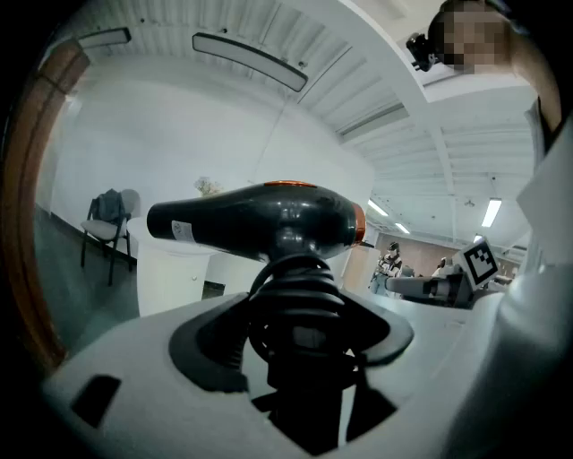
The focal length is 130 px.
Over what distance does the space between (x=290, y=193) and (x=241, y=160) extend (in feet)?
4.893

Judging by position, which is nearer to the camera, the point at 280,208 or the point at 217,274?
the point at 280,208

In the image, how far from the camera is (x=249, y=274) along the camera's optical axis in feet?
4.018

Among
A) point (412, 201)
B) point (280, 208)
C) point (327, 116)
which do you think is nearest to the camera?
point (280, 208)

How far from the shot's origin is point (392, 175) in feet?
7.295

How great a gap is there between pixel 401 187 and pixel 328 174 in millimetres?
2093

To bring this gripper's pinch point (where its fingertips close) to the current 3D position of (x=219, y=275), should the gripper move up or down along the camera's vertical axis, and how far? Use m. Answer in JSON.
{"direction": "down", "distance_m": 0.484}

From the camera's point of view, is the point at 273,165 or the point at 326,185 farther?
the point at 326,185

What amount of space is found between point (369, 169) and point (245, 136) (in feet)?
7.058

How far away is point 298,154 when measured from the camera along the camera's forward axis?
1.582 meters

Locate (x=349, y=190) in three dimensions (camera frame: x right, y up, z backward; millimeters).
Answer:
(981, 603, -2010)

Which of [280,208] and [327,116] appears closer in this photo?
[280,208]

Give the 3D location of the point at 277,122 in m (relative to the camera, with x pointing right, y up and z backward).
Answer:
(-0.126, 1.302, -1.411)

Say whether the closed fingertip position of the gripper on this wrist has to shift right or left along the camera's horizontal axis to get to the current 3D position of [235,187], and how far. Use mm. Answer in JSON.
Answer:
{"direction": "left", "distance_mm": 575}

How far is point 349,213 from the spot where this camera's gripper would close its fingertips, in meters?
0.086

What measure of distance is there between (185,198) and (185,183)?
15.6 centimetres

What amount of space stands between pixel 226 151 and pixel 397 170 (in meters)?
2.843

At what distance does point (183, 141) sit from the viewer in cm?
104.6

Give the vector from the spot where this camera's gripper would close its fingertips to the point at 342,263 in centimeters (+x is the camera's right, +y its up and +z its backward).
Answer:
(88.7, -52.5, -199.6)

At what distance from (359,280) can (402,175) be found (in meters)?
2.240

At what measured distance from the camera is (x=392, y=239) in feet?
18.843

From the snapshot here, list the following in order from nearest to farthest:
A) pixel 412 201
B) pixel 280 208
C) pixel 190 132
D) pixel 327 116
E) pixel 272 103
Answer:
pixel 280 208
pixel 190 132
pixel 272 103
pixel 327 116
pixel 412 201

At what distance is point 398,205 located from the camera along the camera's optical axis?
131.38 inches

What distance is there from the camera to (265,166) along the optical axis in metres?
1.444

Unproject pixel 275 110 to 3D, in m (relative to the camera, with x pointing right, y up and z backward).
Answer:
(-0.161, 1.466, -1.368)

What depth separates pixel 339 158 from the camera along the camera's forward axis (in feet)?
6.065

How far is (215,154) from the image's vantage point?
1.213 m
